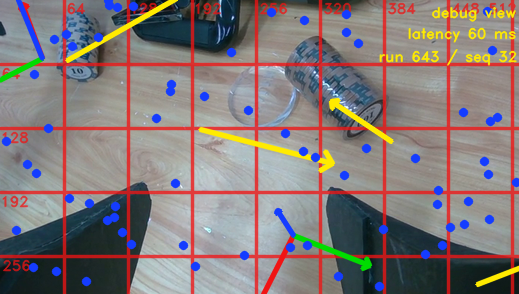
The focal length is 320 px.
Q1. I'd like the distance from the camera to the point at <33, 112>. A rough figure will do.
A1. 0.38m

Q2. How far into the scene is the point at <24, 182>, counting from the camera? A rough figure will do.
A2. 0.35m

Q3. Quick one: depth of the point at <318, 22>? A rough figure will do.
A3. 0.28m

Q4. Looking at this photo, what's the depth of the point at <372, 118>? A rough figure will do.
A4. 0.22m

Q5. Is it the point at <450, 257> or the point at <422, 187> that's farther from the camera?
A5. The point at <422, 187>

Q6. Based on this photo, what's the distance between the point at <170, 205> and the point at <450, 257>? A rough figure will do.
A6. 0.24m

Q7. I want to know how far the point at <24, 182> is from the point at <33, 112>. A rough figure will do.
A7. 0.09m

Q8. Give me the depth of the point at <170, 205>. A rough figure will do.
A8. 0.27m

